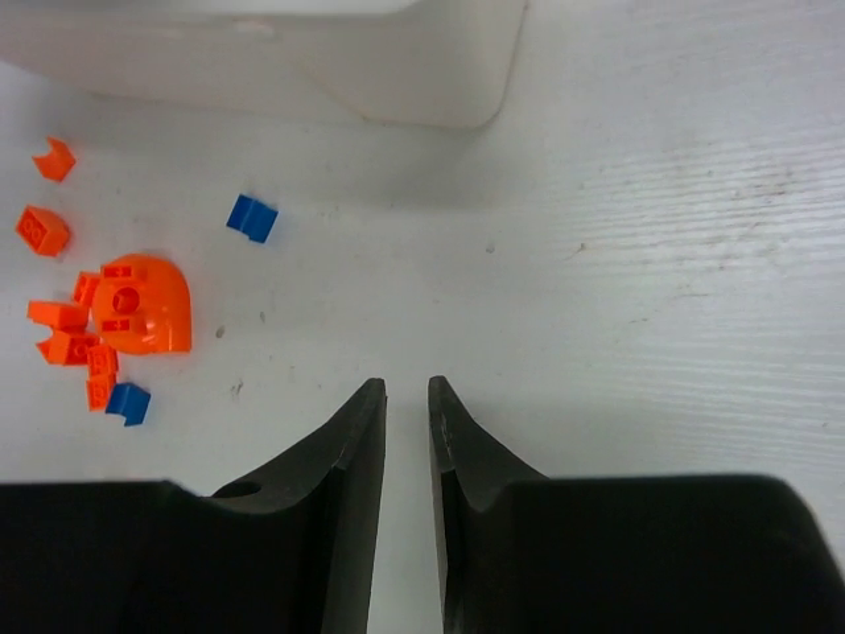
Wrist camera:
(1) Would a 30 millimetres slot accommodate the blue brick widthwise?
Solution: Yes
(2) Where along the depth axis is the loose legos, counting from the camera? Answer in a sentence.
Solution: Seen from the camera, the loose legos lies at a depth of 255 millimetres.
(3) Can you tell how far the blue brick is from the camera? Tell me briefly.
Solution: The scene depth at the blue brick is 221 millimetres.
